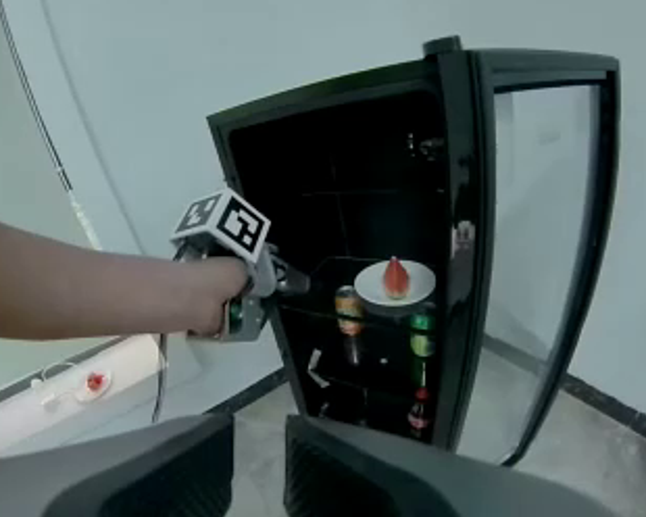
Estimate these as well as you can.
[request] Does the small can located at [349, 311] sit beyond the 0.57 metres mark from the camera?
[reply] yes
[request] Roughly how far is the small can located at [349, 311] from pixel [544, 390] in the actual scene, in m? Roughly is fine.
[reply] About 0.54 metres.
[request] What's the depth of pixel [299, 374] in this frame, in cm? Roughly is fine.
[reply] 73 centimetres from the camera.
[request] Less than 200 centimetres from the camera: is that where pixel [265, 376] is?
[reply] yes
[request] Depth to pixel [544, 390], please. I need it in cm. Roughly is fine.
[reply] I'd estimate 69 centimetres.
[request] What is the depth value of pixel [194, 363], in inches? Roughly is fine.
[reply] Around 40 inches.
